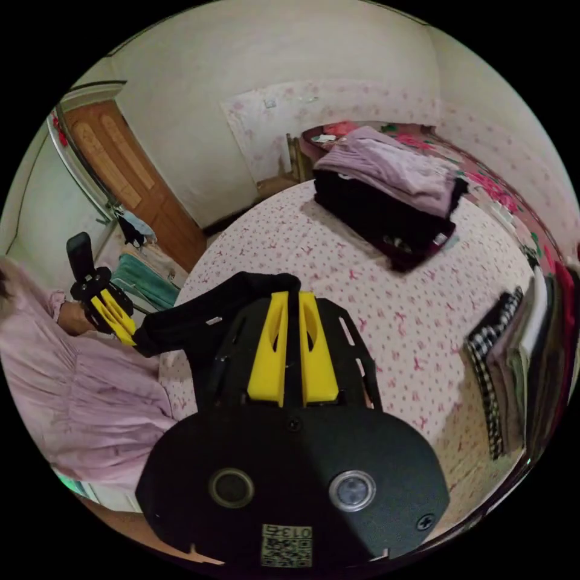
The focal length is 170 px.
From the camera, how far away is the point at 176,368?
406 mm

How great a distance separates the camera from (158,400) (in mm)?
359

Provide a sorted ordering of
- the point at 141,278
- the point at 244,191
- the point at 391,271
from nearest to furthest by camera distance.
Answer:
the point at 391,271 → the point at 141,278 → the point at 244,191

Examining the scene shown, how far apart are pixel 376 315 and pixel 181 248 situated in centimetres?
193.2

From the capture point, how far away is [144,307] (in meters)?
0.756

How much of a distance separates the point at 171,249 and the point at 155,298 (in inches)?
33.07

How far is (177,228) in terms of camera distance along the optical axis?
1.580 meters

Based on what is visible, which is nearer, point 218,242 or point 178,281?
point 218,242

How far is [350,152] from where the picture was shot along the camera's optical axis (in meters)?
0.372

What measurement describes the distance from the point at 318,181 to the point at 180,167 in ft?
6.403

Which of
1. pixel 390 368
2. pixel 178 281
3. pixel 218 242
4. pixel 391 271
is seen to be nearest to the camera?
pixel 390 368

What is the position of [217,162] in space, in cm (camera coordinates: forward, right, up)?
(147.0, -84.4, 150.0)

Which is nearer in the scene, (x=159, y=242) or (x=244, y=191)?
(x=159, y=242)

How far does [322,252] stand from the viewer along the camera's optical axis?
18.88 inches

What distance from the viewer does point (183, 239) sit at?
5.492 ft

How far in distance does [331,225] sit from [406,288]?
1.010 ft

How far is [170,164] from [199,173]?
0.384m

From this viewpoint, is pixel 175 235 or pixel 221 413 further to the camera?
pixel 175 235

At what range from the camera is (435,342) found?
29.8 centimetres

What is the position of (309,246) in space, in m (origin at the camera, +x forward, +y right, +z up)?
(0.501, 0.054, 0.144)

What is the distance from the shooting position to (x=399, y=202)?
0.307 meters

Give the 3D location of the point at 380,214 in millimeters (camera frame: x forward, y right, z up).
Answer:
(370, 228, 203)

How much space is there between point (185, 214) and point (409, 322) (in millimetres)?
2497
